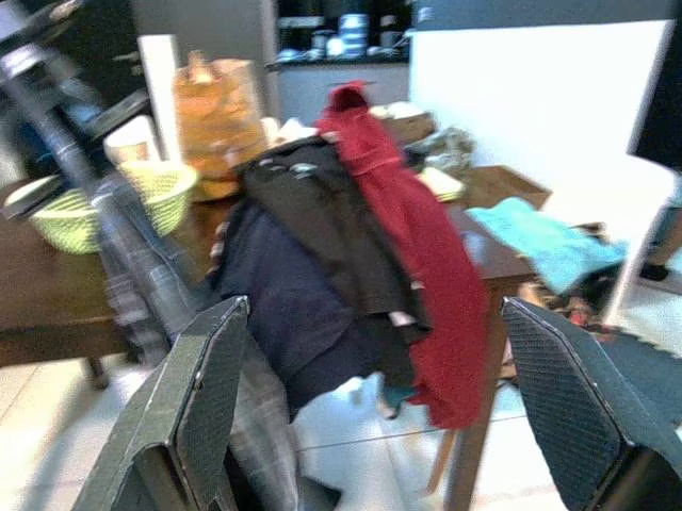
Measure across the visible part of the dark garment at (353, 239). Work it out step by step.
Real size ≈ 32.9 cm
Endpoints: (272, 150), (430, 324)
Size in pixels = √((430 - 272)² + (324 - 150)²) = 235 px
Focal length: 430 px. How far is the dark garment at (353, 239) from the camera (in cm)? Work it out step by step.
Distance from the camera = focal length × real size / size in pixels = 430 × 32.9 / 235 = 60.2 cm
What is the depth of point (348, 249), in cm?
52.2
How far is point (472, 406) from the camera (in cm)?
61.2
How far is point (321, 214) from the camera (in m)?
0.54
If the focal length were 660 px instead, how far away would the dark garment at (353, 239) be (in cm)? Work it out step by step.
Distance from the camera = focal length × real size / size in pixels = 660 × 32.9 / 235 = 92.4 cm
